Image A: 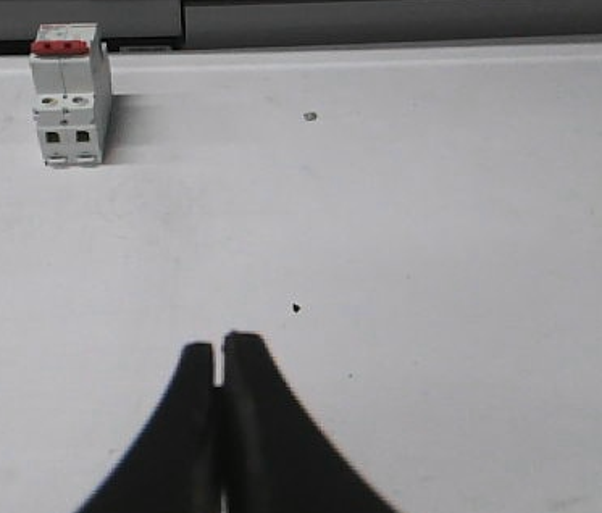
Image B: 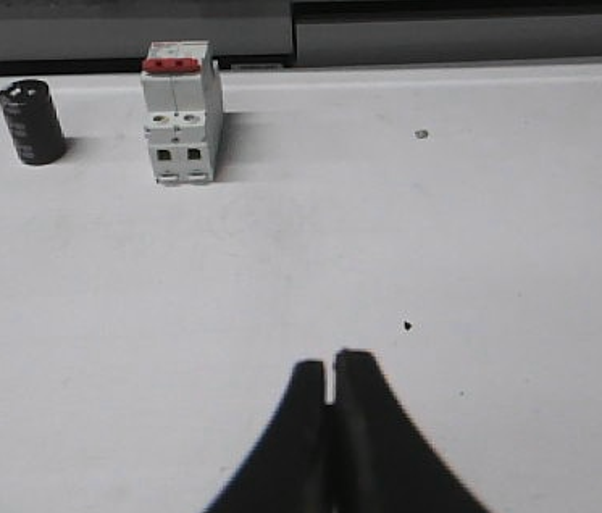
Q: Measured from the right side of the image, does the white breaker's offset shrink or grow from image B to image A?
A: grow
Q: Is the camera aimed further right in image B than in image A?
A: no
